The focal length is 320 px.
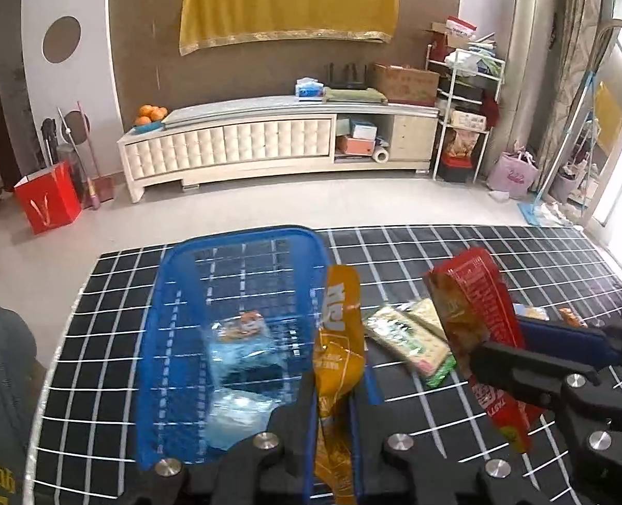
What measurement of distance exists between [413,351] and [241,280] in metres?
0.266

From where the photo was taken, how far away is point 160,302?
268mm

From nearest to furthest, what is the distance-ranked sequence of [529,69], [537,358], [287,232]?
[537,358]
[287,232]
[529,69]

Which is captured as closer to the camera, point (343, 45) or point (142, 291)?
point (142, 291)

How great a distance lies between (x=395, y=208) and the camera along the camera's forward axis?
1.489m

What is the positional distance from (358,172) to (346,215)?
470mm

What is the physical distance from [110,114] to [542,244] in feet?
7.126

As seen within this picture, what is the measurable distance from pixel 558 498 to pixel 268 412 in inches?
13.73

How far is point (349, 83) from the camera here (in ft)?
5.402

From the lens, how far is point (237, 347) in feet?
1.097

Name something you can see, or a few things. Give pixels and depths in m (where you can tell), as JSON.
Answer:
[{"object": "long cream sideboard", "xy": [274, 143], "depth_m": 1.564}, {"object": "blue basket", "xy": [182, 322], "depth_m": 0.317}, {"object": "red snack packet", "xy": [476, 311], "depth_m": 0.115}, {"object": "black tabletop", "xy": [430, 255], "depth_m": 0.521}, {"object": "red bag", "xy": [47, 203]}, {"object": "orange snack packet", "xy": [337, 363], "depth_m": 0.101}]

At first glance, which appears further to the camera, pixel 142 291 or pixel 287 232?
pixel 142 291

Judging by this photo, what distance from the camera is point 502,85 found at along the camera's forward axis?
56.62 inches

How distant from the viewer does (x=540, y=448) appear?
0.244 meters

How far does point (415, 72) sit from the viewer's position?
1452mm

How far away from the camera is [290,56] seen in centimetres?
156.3

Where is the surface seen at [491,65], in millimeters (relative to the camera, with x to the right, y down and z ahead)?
(950, -1081, 1321)

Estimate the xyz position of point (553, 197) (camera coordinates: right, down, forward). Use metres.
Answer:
(1.720, -0.469, 1.779)
